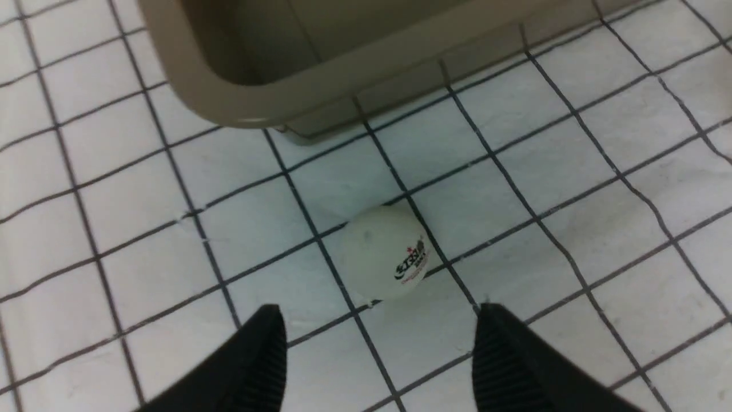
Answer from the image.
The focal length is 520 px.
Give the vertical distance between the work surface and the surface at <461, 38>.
roughly 9.3 cm
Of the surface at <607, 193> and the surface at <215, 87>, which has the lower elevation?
the surface at <607, 193>
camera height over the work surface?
roughly 24.2 cm
